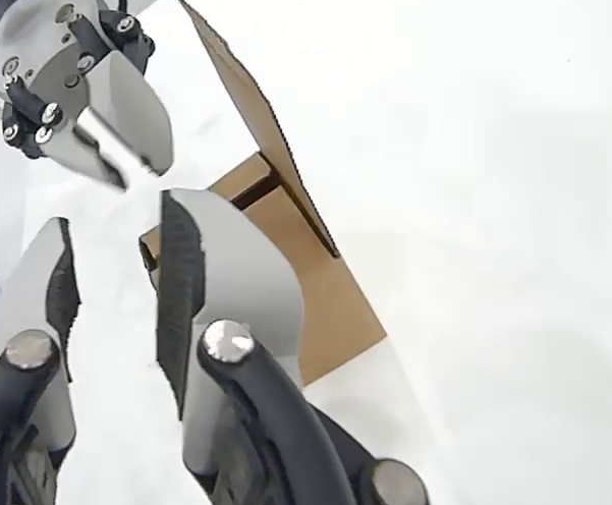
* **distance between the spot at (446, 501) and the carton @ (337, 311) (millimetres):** 88
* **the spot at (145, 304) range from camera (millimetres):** 339
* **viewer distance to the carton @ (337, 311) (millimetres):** 239
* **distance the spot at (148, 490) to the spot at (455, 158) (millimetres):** 259
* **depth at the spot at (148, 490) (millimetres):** 266
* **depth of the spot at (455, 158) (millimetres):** 310
